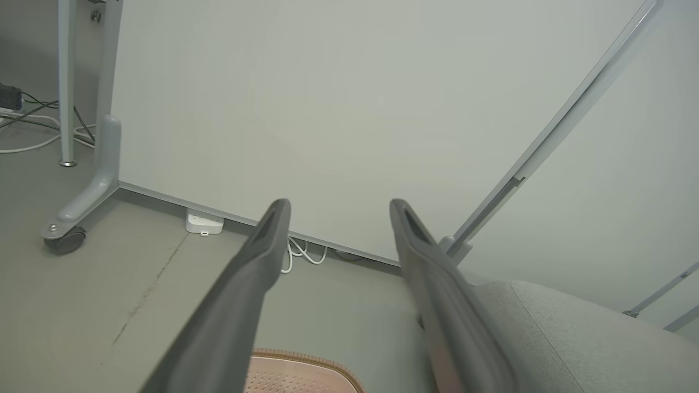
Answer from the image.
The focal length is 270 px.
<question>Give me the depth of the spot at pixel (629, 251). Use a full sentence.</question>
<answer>The spot at pixel (629, 251) appears at a camera distance of 99.2 centimetres.</answer>
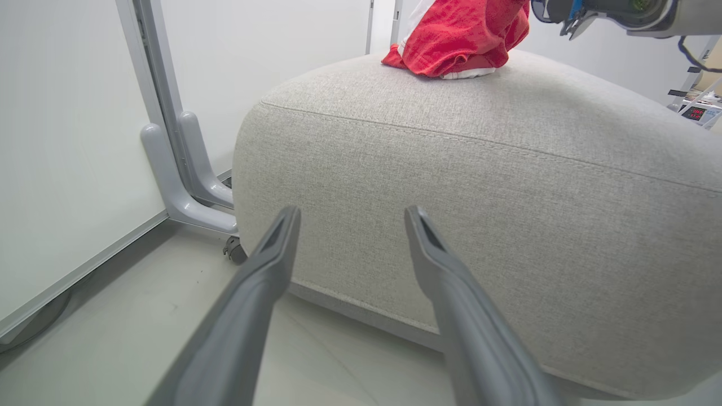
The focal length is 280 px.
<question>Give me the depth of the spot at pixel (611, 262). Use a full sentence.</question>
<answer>The spot at pixel (611, 262) appears at a camera distance of 20.9 centimetres.</answer>
